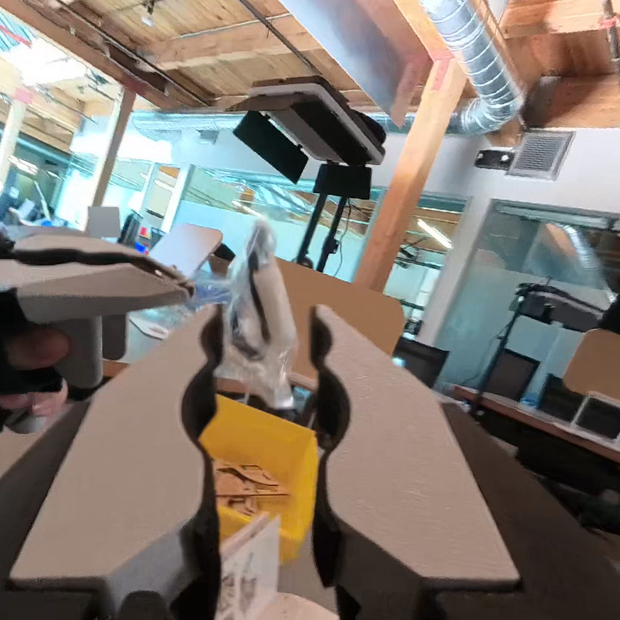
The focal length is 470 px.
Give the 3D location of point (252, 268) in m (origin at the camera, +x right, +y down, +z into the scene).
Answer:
(-0.021, -0.014, 0.166)

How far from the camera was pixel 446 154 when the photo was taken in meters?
4.782

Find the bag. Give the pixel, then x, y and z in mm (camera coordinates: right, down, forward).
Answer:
(256, 324), at (-20, 6, 165)

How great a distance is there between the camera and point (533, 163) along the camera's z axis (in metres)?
4.279

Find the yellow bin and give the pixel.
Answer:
[299, 460]

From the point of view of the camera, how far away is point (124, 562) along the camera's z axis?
0.060 m

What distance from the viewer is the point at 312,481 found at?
0.588 meters

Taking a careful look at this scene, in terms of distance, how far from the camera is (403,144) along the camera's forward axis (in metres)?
5.132

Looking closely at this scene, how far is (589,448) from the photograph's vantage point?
1.671m

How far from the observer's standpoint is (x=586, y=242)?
13.989ft

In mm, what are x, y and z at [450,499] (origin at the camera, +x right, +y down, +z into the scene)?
(22, 30, 74)

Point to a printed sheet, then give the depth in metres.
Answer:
(248, 572), 0.402 metres

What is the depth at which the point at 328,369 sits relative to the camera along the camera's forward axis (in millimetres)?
104

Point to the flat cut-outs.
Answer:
(249, 487)
